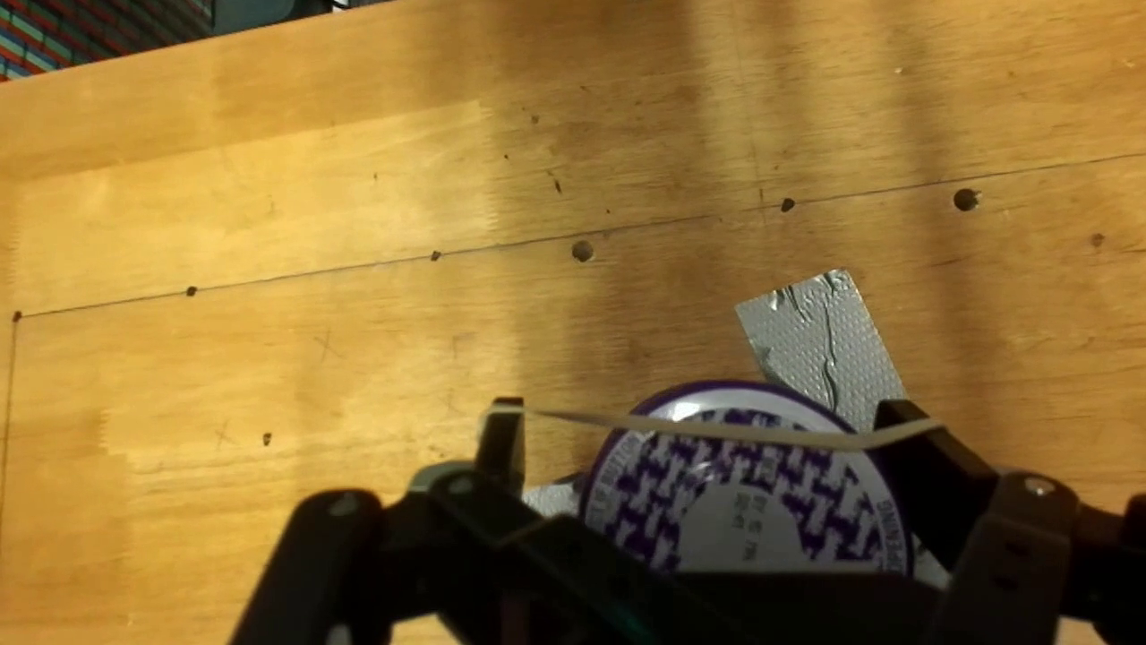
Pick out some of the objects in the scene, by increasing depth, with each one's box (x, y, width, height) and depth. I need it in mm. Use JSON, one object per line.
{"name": "purple white round container", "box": [579, 381, 334, 194], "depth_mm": 137}
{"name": "silver duct tape", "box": [736, 270, 169, 161], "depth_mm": 271}

